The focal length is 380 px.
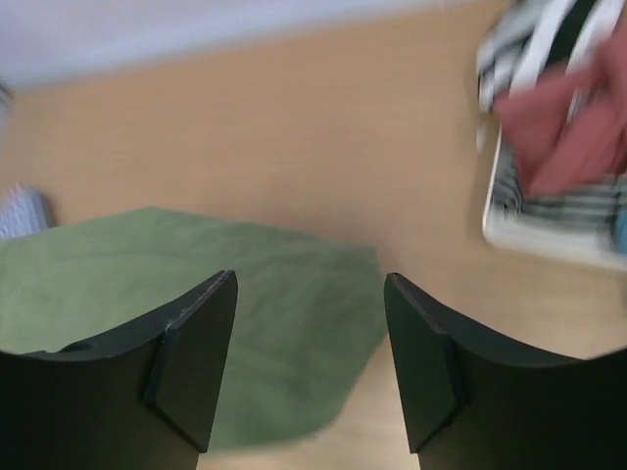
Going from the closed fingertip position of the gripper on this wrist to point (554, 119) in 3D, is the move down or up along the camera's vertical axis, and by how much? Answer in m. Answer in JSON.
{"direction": "up", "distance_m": 0.105}

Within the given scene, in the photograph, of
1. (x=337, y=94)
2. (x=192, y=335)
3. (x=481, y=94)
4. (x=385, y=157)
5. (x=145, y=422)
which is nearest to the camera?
(x=145, y=422)

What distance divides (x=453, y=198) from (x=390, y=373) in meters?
0.191

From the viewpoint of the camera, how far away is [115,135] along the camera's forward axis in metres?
0.615

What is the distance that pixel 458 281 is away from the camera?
1.239 ft

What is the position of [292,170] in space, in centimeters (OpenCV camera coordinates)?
(-2.8, -8.0, 48.1)

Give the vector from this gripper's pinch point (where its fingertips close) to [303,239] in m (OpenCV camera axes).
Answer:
(-0.011, -0.012, 0.293)

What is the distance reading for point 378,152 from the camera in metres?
0.448

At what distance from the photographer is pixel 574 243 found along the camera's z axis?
327 millimetres

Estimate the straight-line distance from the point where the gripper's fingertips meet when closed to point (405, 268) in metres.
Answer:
0.267

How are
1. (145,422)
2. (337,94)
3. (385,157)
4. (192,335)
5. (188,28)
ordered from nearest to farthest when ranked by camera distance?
(145,422) < (192,335) < (385,157) < (337,94) < (188,28)

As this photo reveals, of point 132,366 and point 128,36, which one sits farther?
point 128,36

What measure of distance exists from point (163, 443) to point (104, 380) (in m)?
0.033

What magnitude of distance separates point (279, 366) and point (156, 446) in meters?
0.335

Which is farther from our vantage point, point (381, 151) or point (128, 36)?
point (128, 36)

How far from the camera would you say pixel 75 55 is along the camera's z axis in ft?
2.101

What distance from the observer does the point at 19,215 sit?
57.9cm

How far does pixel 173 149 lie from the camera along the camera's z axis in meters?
0.561

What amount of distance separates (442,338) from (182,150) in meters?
0.540

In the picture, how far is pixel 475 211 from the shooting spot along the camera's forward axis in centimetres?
39.2

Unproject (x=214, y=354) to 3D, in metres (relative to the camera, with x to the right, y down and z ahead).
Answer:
(-0.030, 0.036, 0.116)

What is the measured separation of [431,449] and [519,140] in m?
0.287

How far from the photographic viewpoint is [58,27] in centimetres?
58.7

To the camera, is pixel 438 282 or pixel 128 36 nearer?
pixel 438 282

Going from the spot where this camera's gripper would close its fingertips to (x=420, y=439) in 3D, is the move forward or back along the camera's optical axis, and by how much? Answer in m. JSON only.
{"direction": "back", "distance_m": 0.053}

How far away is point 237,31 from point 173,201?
270 millimetres

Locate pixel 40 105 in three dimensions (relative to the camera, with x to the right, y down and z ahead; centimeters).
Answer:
(-51.8, -24.4, 71.6)
